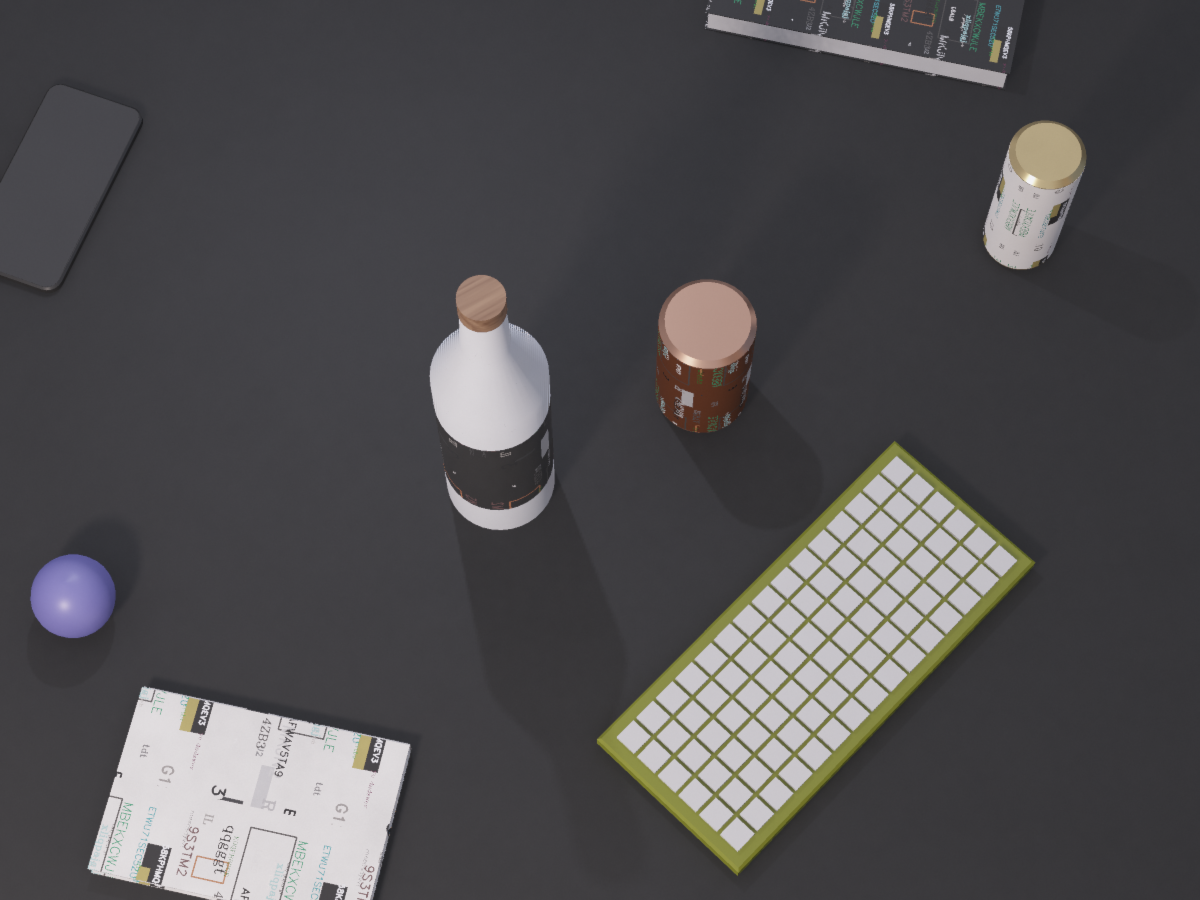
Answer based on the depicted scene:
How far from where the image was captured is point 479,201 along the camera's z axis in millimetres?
1838

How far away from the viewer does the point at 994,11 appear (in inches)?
73.58

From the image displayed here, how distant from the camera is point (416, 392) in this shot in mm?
1782

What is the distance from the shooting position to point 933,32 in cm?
186.2

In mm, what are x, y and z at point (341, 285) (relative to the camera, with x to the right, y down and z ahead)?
(-188, -120, 1813)

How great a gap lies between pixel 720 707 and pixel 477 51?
0.546 meters

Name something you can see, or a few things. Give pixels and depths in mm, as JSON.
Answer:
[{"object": "can", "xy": [704, 355], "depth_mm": 1659}, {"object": "ball", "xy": [73, 596], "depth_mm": 1668}]

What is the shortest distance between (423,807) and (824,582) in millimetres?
313

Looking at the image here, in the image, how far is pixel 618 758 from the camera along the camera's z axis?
1670 mm

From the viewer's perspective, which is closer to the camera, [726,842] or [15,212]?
[726,842]

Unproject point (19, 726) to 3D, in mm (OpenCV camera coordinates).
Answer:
(-394, 188, 1692)

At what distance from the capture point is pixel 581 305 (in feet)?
5.928

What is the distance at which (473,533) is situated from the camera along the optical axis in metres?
1.742

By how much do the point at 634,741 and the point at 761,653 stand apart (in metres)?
0.106

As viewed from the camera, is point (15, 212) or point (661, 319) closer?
point (661, 319)

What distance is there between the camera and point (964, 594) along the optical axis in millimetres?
1707

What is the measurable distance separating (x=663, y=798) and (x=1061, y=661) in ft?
0.957
